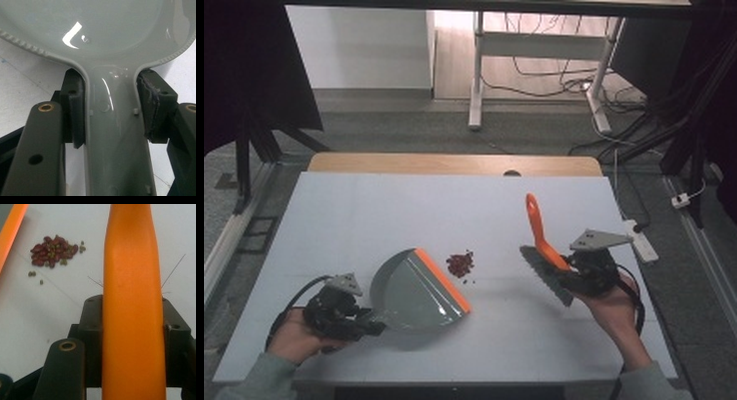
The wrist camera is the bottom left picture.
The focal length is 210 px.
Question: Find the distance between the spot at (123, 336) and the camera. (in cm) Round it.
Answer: 8 cm

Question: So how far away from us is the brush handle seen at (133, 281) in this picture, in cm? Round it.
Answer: 8 cm

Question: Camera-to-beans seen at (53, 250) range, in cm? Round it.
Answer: 27 cm

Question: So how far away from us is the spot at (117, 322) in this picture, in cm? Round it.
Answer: 8 cm

